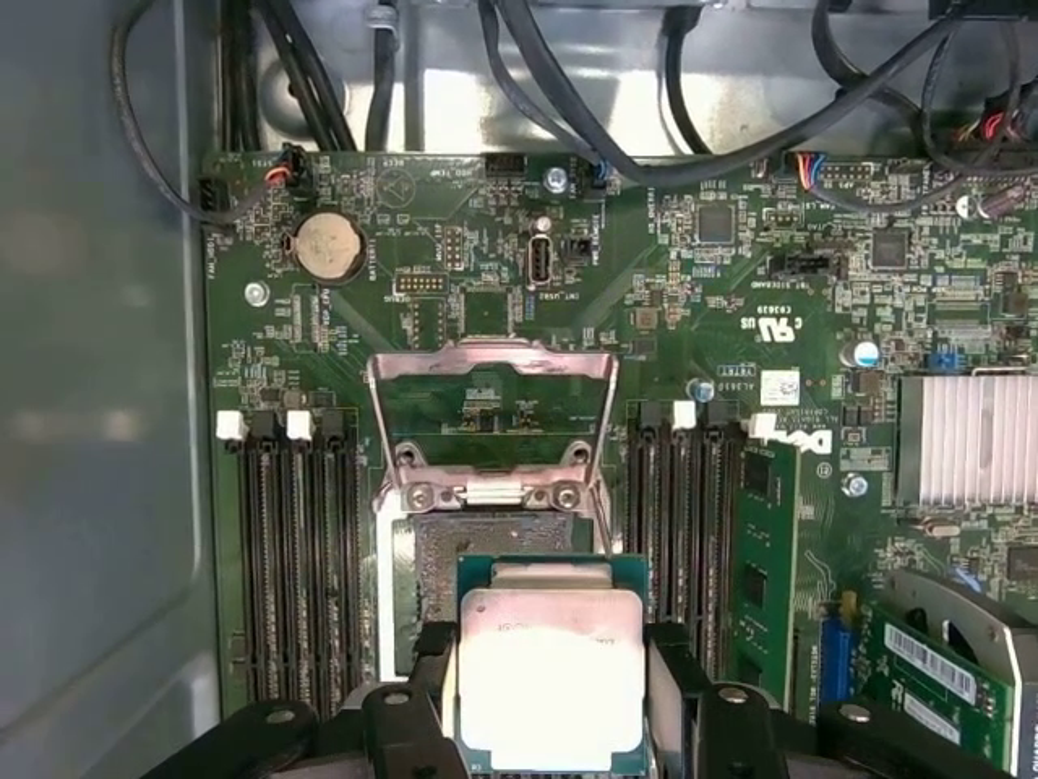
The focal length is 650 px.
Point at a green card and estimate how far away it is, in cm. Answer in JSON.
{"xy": [957, 672], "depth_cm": 16.0}
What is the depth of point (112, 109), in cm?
15.7
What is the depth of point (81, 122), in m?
0.144
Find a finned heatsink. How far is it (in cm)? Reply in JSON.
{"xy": [965, 447], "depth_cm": 20.5}
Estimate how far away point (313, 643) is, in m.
0.209
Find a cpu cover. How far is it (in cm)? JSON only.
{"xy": [495, 361], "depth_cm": 20.6}
